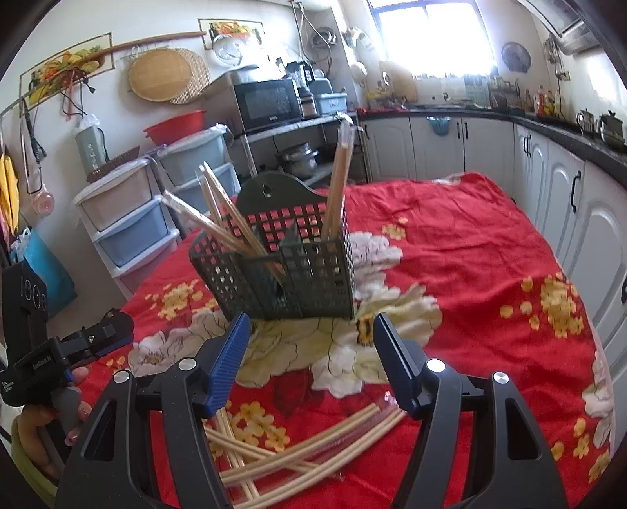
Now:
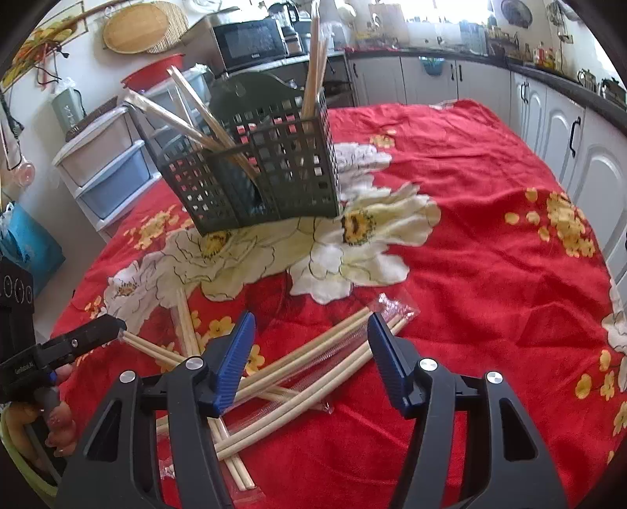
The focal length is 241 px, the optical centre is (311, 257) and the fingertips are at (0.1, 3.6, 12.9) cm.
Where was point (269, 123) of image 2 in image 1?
[296, 236]
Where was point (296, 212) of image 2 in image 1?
[316, 312]
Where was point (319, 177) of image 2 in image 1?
[337, 277]
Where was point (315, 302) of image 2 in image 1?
[333, 396]
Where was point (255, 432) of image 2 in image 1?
[282, 494]
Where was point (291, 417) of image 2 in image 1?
[312, 483]
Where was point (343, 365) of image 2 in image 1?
[354, 445]
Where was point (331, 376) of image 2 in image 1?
[345, 453]
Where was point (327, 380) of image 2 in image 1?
[342, 456]
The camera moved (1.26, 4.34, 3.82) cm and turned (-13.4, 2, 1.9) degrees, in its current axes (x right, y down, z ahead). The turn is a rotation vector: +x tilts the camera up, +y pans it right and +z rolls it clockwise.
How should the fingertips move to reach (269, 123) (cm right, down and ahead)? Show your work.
Match in image 1: (296, 236)
Lens distortion: too large to triangulate
Depth by eye ~ 21.8 cm
Right of the camera ~ -4.3 cm
Down from the camera ~ -13.9 cm
From the fingertips = (right, down, depth) - fingertips = (-4.3, -13.9, 21.8) - (0.1, 3.6, 12.9) = (-4.4, -17.5, 8.9) cm
Between the fingers? no
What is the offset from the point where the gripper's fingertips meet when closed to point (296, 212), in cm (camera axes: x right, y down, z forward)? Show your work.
Match in image 1: (316, 312)
Lens distortion: small
With the camera's turn undone = (316, 312) rotated by (13.4, -2, -1.9) degrees = (308, 255)
Shift in y = 255 - 212 = 43 px
Pixels from centre = 255 - 257 = -2 px
Depth = (focal length * move down - pixels from centre * move ahead) / shift = (241 * 4.34 - (-2) * 3.82) / 43 = (1045.94 - (-7.64)) / 43 = 1053.58 / 43 = 24.5 cm
Right of the camera = (x - centre x) * depth / focal length = (296 - 311) * 24.5 / 241 = -1.5 cm
Down from the camera = (y - centre y) * depth / focal length = (212 - 257) * 24.5 / 241 = -4.6 cm
From the fingertips = (right, down, depth) - fingertips = (-1.5, -4.6, 24.5) - (0.1, 3.6, 12.9) = (-1.6, -8.2, 11.6) cm
Between the fingers? no
